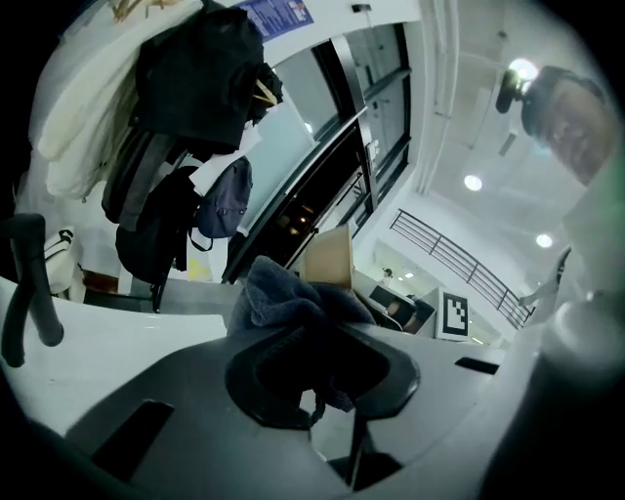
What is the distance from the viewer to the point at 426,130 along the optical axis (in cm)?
241.6

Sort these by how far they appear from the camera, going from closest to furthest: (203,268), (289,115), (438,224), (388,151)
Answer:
(203,268) < (289,115) < (388,151) < (438,224)

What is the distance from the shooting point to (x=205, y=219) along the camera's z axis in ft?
1.626

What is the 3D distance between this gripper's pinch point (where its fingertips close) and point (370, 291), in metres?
0.086

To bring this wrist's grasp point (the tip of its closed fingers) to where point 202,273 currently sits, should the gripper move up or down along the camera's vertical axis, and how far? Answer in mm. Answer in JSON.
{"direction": "down", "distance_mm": 84}

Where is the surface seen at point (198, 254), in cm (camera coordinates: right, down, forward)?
(-55.0, 3.3, 58.7)

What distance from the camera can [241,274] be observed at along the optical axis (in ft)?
5.827

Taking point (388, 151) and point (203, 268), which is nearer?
point (203, 268)

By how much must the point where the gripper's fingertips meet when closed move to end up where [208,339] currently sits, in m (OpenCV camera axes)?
(-0.234, 0.141, 0.131)

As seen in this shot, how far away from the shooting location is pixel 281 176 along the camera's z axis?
1420mm

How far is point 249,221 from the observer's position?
147.8cm

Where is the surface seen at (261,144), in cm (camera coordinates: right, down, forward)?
(-46.6, -88.7, 106.8)

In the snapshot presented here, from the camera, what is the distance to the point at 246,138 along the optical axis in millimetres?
493

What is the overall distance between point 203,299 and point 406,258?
4.919 meters

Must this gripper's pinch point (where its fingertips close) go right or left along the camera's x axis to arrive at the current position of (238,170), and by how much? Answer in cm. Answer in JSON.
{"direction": "left", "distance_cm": 34.1}

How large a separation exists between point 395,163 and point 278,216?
3499 millimetres

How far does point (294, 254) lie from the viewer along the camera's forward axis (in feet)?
7.699

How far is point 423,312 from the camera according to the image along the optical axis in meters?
0.145

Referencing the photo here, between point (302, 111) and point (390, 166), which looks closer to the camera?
point (302, 111)

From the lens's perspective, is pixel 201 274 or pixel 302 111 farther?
pixel 302 111

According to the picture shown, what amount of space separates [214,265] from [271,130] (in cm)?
117.7

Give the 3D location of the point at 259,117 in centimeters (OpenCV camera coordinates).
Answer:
(-21.3, -49.1, 42.9)

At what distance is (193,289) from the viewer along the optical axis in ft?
3.823

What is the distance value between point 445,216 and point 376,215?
263.9 centimetres

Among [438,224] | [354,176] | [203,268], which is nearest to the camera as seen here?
[203,268]

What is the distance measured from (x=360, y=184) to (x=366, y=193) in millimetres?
360
